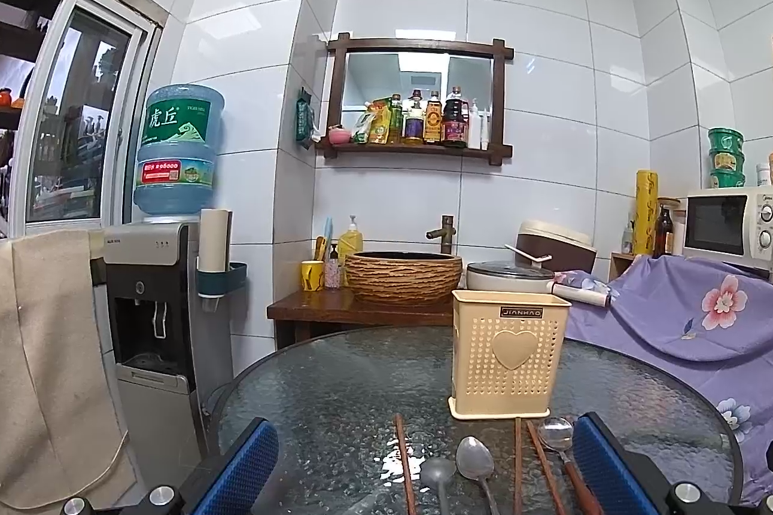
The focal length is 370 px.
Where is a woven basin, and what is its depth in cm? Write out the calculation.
Location: (382, 278)
Opposite edges: (347, 277), (459, 279)
Apparent span = sqrt((459 - 347)^2 + (279 - 277)^2) = 112 px
Real span ≈ 35.1 cm
Distance = focal length * real span / apparent span = 370 * 35.1 / 112 = 116.0 cm
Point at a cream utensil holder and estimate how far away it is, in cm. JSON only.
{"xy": [508, 337], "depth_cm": 43.2}
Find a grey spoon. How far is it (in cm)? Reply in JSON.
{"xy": [475, 462], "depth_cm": 34.4}
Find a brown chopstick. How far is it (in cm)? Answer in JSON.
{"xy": [398, 421], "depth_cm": 44.4}
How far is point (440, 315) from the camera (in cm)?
103.6
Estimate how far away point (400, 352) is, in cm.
71.6
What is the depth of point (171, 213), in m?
0.83
